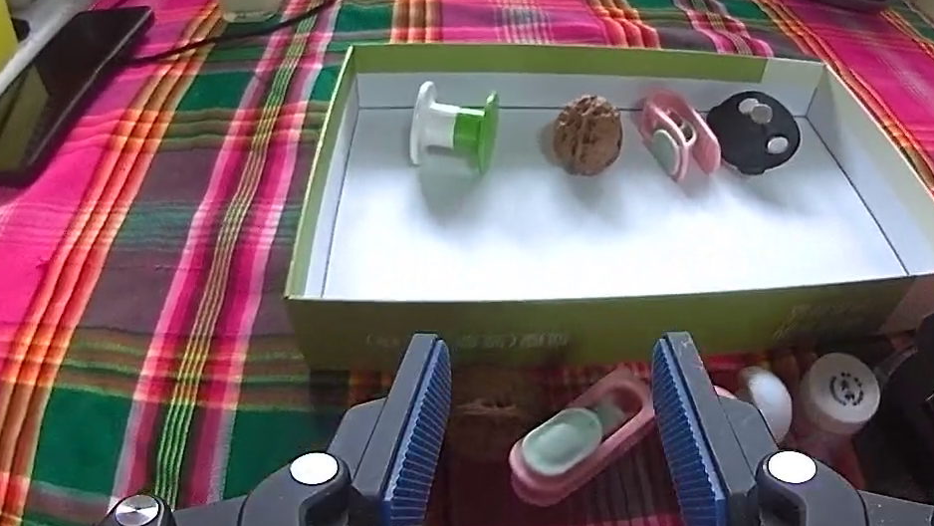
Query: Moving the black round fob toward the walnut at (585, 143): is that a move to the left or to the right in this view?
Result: left
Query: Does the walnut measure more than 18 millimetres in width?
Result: Yep.
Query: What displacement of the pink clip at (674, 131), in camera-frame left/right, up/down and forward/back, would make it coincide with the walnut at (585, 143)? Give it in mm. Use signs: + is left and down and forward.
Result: [40, 8, -18]
